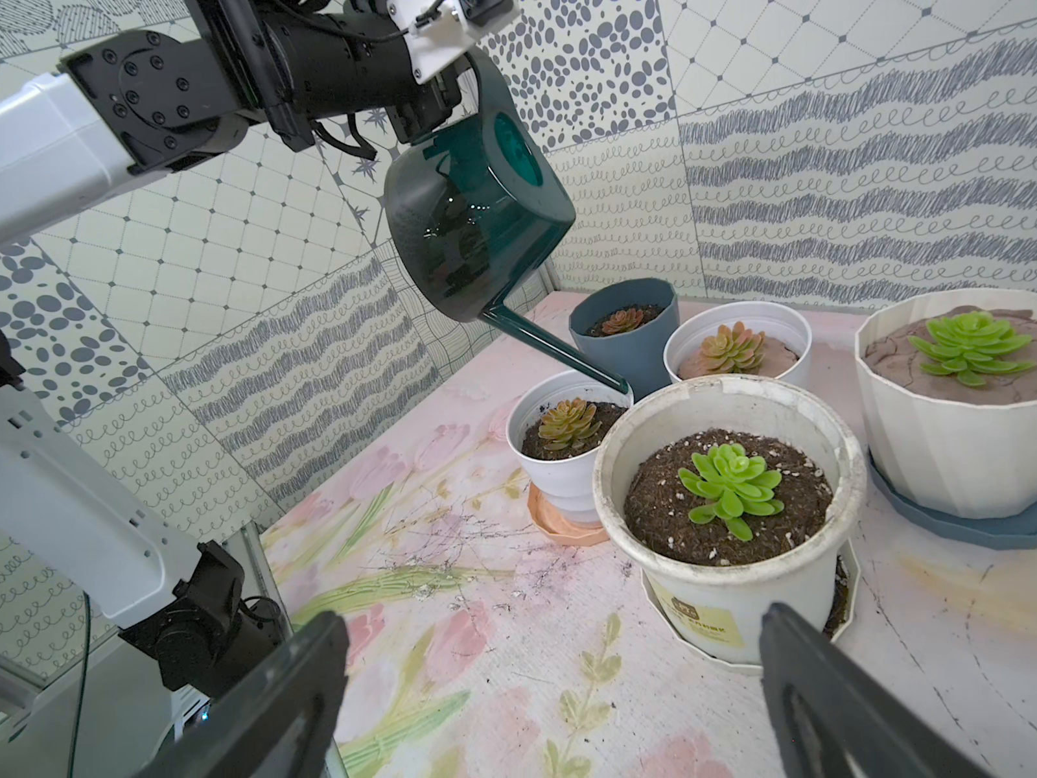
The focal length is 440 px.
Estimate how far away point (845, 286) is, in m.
0.595
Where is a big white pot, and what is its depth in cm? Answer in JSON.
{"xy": [775, 319], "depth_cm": 42.9}
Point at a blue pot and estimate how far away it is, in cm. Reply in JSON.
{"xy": [628, 352], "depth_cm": 50.0}
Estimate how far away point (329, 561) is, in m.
0.575
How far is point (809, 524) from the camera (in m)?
0.274
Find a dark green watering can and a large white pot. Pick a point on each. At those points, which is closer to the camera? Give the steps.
Dark green watering can: at (477, 201), depth ~ 35.9 cm
Large white pot: at (715, 601), depth ~ 26.0 cm
Comparison: 26.0 < 35.9
Answer: large white pot
